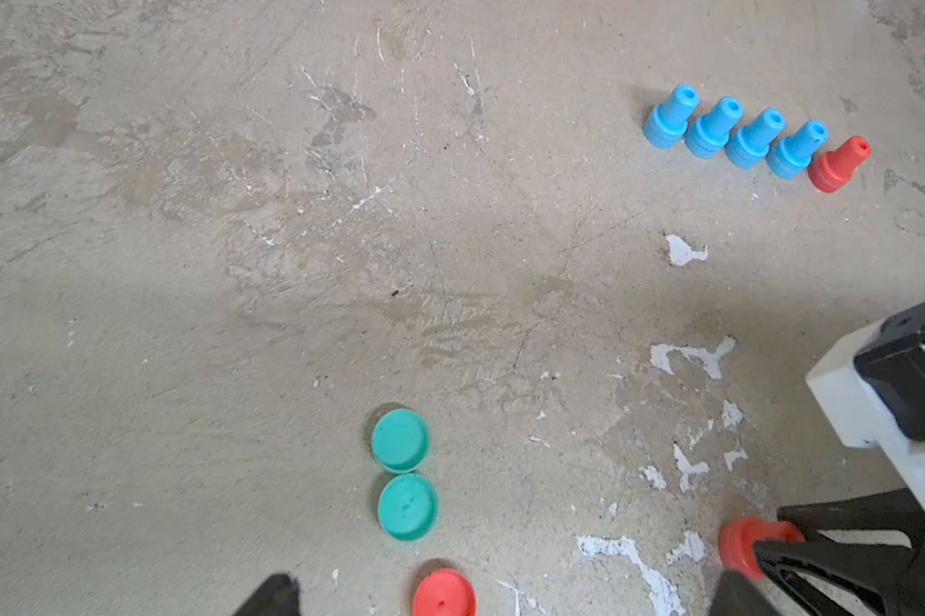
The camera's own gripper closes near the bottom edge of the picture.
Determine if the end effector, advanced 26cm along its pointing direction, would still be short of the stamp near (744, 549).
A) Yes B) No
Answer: B
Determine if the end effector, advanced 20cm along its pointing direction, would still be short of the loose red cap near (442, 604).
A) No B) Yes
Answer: A
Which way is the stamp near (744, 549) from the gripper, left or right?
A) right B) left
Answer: A
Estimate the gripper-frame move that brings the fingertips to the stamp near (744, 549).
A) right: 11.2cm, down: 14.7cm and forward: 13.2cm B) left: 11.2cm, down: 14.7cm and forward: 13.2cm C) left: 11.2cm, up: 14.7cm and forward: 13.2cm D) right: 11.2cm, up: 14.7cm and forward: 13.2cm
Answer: A
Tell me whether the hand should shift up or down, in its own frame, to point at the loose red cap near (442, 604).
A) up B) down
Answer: B
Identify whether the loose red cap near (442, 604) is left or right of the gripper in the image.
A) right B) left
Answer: B
